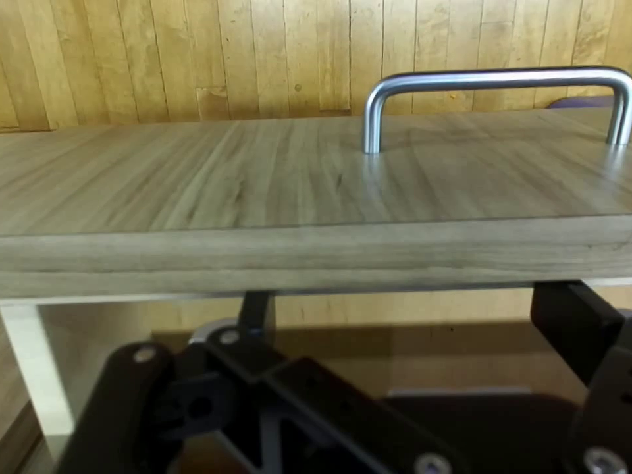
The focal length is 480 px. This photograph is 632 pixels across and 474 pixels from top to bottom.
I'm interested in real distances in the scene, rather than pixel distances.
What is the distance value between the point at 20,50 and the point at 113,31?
164 millimetres

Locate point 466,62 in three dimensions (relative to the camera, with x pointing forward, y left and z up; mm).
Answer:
(833, -258, 301)

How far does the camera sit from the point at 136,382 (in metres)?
0.10

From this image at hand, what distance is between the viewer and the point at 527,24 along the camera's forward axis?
814mm

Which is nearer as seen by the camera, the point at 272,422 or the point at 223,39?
the point at 272,422

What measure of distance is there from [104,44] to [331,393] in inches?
34.59

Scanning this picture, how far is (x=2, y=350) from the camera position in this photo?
0.27 metres

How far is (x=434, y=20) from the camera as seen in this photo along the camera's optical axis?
2.647 feet

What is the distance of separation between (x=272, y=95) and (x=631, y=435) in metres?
0.82

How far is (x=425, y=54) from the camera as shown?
2.709 ft

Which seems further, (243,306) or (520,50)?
(520,50)

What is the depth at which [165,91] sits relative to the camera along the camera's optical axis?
32.97 inches

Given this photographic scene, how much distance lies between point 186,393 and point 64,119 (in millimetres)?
885

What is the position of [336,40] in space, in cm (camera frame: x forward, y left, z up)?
(81.3, -3.3, 33.1)

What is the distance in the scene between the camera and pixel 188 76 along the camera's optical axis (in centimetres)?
82.9

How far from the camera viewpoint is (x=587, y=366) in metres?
0.13

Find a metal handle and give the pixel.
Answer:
(500, 79)

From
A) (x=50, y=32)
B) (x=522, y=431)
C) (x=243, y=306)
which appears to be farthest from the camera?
(x=50, y=32)
